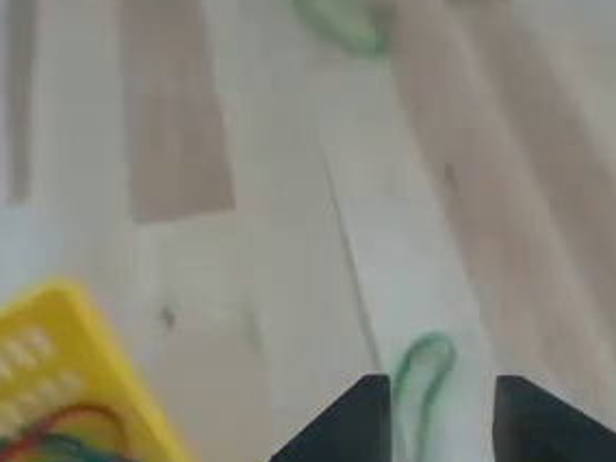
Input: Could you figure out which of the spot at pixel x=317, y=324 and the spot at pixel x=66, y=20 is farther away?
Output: the spot at pixel x=66, y=20
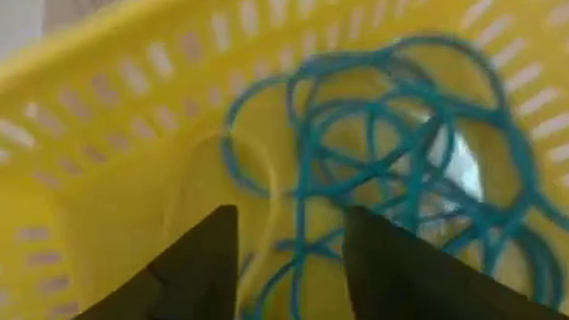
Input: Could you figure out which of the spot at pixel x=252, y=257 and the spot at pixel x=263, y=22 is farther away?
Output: the spot at pixel x=252, y=257
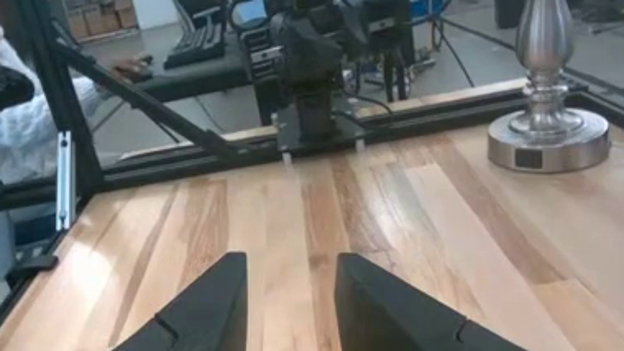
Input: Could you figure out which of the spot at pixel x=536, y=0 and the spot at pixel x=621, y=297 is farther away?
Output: the spot at pixel x=536, y=0
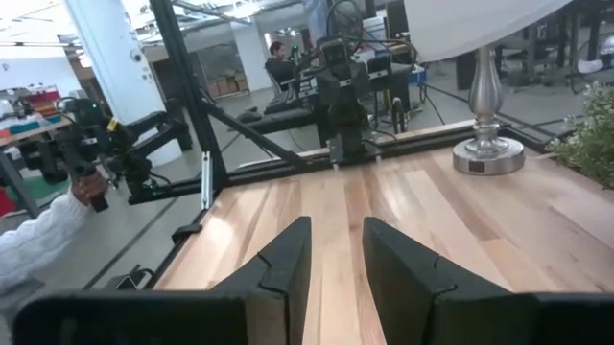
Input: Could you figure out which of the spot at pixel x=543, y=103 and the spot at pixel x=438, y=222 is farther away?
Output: the spot at pixel x=543, y=103
